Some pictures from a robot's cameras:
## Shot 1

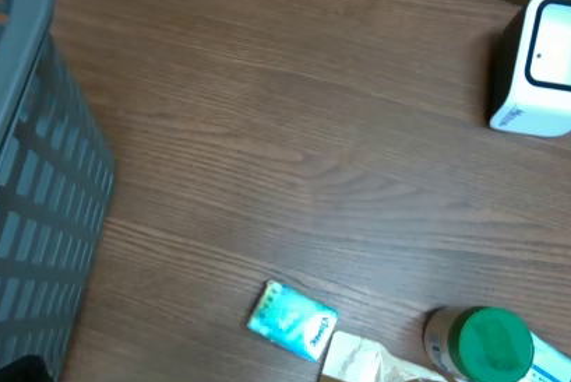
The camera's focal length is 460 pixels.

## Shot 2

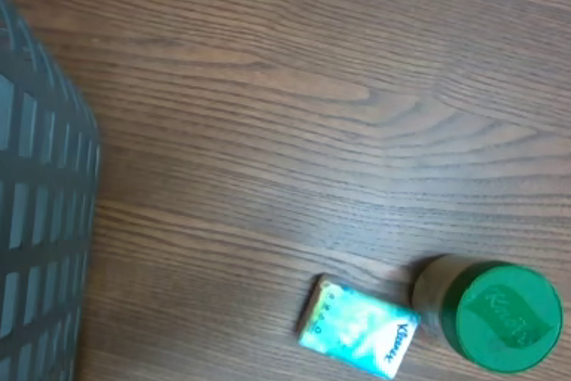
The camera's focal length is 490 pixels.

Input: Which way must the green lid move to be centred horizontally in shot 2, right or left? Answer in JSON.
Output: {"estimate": "left"}
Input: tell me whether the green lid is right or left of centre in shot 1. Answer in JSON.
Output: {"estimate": "right"}
